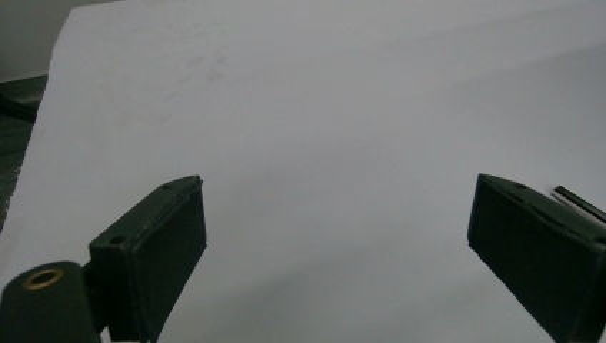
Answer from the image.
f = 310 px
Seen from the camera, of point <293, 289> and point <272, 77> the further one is point <272, 77>.
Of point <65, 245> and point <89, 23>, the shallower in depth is point <65, 245>.
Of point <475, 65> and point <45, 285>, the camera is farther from point <475, 65>.
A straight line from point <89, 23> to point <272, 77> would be 211 mm long.
